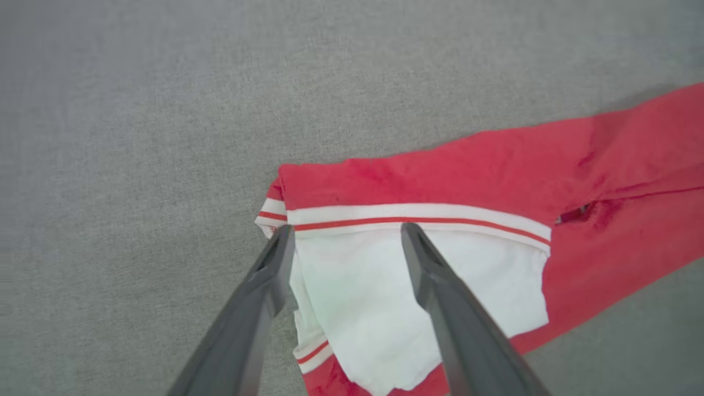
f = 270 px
The spot at (x=209, y=231) is at a depth of 18.3cm.
The straight-line distance between the spot at (x=103, y=359) and the spot at (x=220, y=80) is 20.8cm.
The depth at the spot at (x=577, y=161) is 18.0cm.
Of the spot at (x=220, y=80) and the spot at (x=146, y=291), the one farther from the camera is the spot at (x=220, y=80).
The spot at (x=368, y=183) sits 17.1cm from the camera.
The image puts the spot at (x=112, y=40) at a depth of 21.7cm.
Seen from the camera, the spot at (x=103, y=359) lies at a depth of 16.5cm.
